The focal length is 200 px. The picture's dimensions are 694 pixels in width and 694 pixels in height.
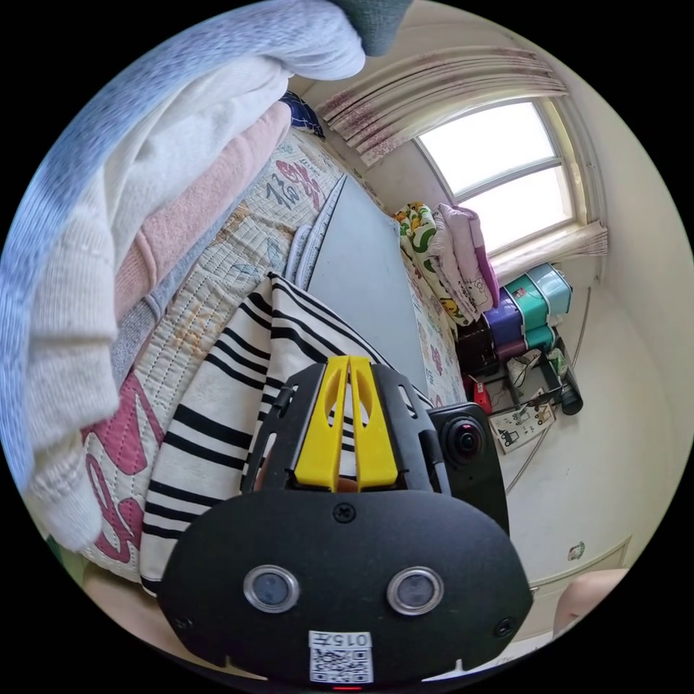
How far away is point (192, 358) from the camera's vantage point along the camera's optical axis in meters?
0.20

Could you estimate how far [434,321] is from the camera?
4.502 ft

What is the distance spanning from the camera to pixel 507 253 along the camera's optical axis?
208.4cm

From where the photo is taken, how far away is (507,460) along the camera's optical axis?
2.02 m

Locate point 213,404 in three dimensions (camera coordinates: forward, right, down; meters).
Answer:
(0.199, -0.156, 0.058)

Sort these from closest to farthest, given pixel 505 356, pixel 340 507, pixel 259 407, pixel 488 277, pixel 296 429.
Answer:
1. pixel 340 507
2. pixel 296 429
3. pixel 259 407
4. pixel 488 277
5. pixel 505 356

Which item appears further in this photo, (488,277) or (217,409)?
(488,277)

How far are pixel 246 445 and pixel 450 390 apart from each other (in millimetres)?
1185

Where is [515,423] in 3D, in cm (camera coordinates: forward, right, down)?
(203.9, 217.4, 90.9)

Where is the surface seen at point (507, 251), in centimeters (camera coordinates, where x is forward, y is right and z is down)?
(209.1, 219.5, -142.1)

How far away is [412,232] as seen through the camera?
1.39 metres

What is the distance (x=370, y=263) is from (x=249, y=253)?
1.560 ft

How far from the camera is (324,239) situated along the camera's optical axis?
48.8 centimetres

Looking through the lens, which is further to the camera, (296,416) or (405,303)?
(405,303)

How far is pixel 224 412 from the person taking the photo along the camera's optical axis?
20.7 centimetres

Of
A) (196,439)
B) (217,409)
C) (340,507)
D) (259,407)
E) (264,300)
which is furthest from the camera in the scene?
(264,300)

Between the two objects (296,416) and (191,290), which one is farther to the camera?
(191,290)

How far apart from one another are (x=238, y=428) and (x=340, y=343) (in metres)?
0.21

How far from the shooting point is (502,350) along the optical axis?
223.1 cm

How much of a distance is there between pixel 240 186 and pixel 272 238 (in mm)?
254

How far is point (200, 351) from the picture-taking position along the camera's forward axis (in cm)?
21.4

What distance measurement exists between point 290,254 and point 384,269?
515 millimetres

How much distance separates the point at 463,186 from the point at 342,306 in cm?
262.7
